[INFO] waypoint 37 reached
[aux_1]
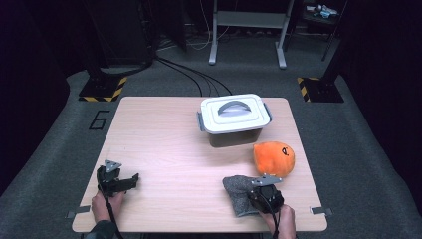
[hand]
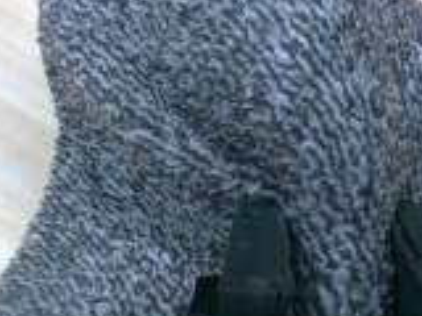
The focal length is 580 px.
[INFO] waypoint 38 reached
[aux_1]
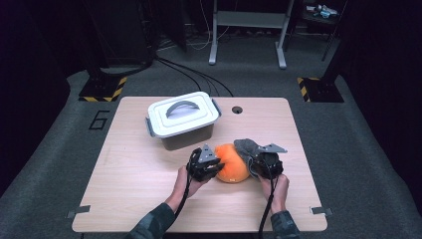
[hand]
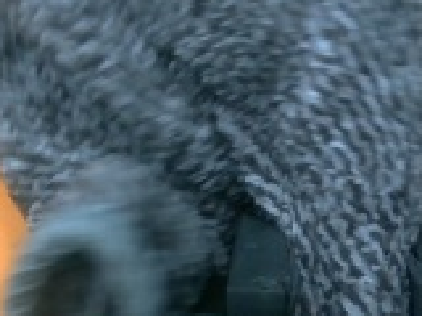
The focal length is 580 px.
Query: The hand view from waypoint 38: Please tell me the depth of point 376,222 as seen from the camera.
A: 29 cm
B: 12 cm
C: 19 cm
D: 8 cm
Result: D
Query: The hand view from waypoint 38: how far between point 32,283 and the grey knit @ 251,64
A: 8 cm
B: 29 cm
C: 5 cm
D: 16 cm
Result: C
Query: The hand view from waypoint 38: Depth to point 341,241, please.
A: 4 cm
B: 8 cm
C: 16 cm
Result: B
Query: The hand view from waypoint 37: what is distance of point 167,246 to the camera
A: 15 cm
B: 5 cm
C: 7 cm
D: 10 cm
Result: D
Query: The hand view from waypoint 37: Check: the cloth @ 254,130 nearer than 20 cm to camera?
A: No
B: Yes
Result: B
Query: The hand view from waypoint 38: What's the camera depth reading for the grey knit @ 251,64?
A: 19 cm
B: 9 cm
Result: B
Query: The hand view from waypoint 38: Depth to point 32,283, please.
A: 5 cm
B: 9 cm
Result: B
